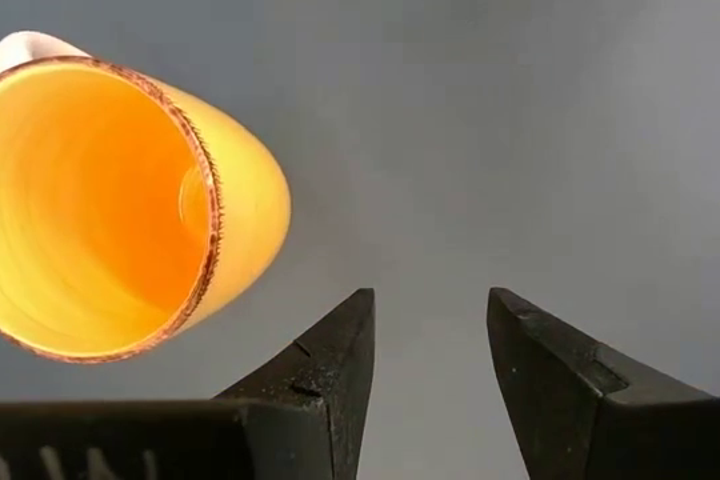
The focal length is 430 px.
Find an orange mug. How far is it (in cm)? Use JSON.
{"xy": [104, 214], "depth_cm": 17.0}
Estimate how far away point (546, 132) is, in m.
0.21
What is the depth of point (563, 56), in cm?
20.6
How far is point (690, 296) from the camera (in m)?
0.21
